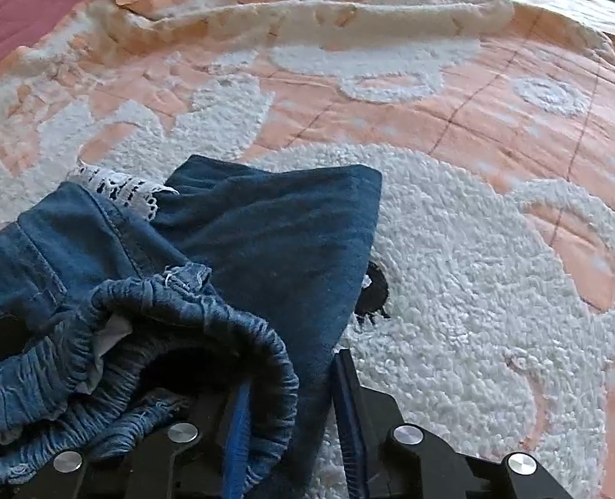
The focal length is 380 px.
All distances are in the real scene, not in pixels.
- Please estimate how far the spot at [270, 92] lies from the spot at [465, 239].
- approx 7.5 inches
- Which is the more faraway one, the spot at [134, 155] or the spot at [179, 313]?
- Probably the spot at [134, 155].
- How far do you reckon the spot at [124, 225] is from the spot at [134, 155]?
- About 4.9 inches.
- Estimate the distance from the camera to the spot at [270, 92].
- The spot at [270, 92] sits about 10.8 inches away.
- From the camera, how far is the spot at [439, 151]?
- The depth is 7.9 inches.
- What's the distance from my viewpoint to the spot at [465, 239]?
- The depth is 6.4 inches.
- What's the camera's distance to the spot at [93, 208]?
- 6.0 inches or so.
